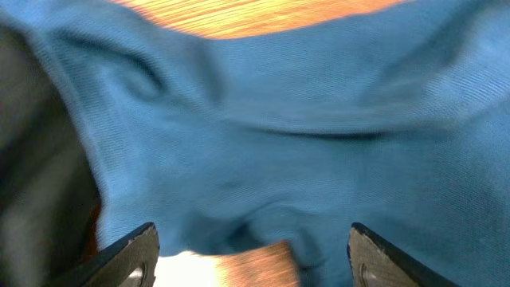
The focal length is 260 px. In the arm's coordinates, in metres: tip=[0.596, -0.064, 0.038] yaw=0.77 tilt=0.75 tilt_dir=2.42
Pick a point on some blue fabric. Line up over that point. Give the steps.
Blue fabric: at (266, 139)
Going straight down, the gripper lands at: (259, 231)
Gap right in the picture ≈ 0.005 m
Gap up in the picture ≈ 0.051 m
Picture right, in the arm's axes = (cos(yaw), sin(yaw)) = (cos(0.77), sin(0.77)) = (0.718, 0.696)
Picture up, in the arm's axes = (-sin(yaw), cos(yaw)) = (-0.696, 0.718)
Move = gap right × picture right + gap up × picture up = 0.005 × (0.718, 0.696) + 0.051 × (-0.696, 0.718) = (-0.032, 0.040) m
New position = tip + move = (0.596, -0.064) + (-0.032, 0.040) = (0.564, -0.024) m
Distance to move = √((-0.032)² + 0.040²) = 0.051 m
Lined up to begin with (within 0.02 m)? 0.051 ≥ 0.02, so no
